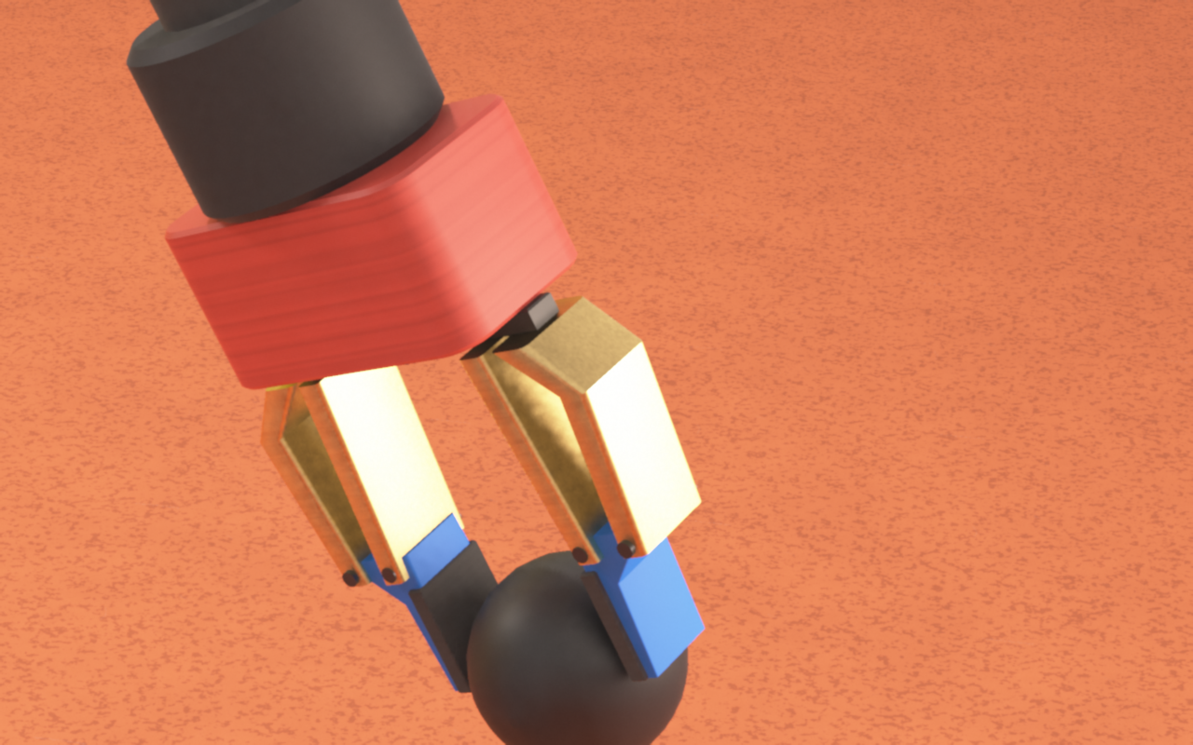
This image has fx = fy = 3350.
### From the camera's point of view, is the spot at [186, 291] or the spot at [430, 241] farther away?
the spot at [186, 291]

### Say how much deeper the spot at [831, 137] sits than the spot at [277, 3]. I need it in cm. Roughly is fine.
165 centimetres

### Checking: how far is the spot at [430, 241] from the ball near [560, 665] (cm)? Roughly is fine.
12 centimetres

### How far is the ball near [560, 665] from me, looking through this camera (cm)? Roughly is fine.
83 centimetres

